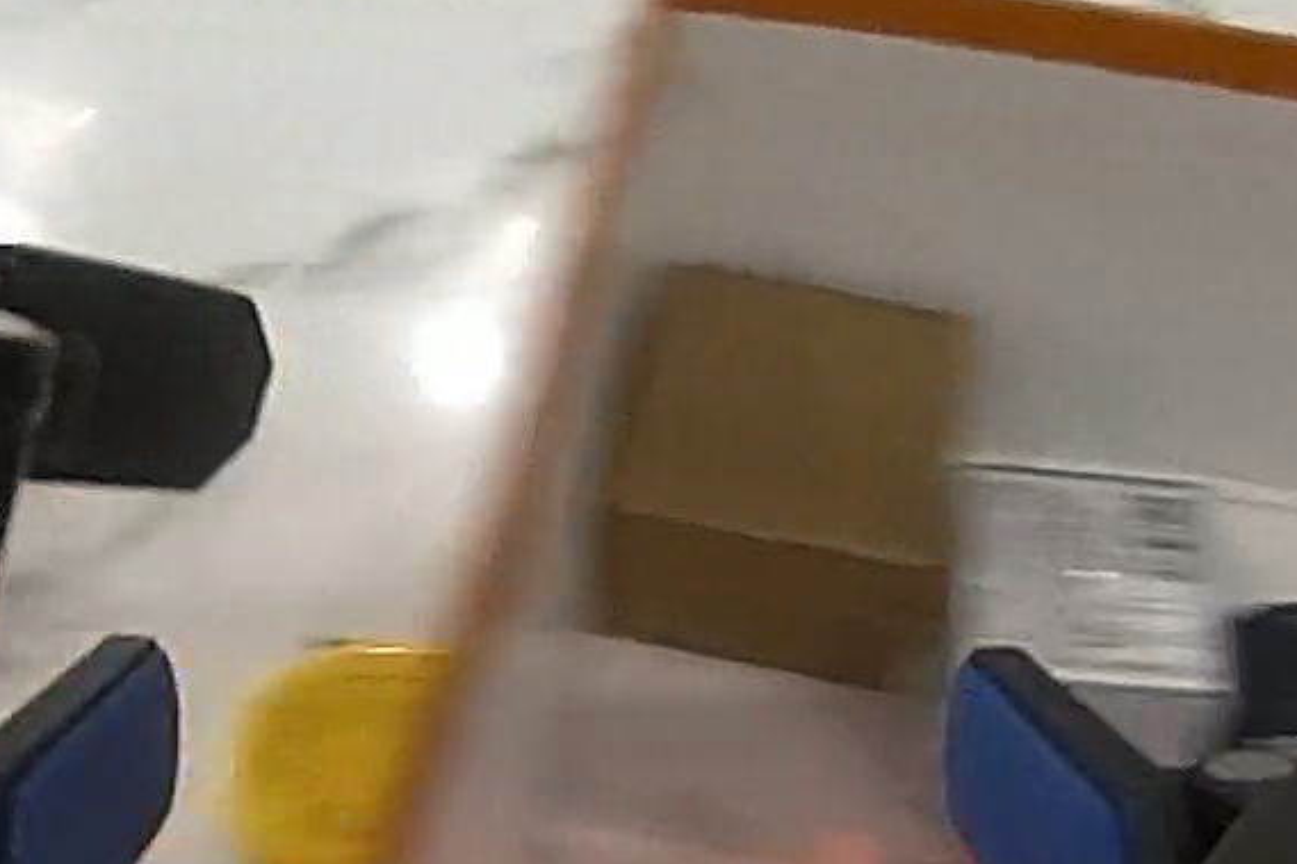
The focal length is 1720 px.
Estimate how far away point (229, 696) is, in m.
0.308
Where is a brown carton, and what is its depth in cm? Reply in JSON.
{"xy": [778, 473], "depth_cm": 28.5}
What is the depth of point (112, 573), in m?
0.327
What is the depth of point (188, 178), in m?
0.407
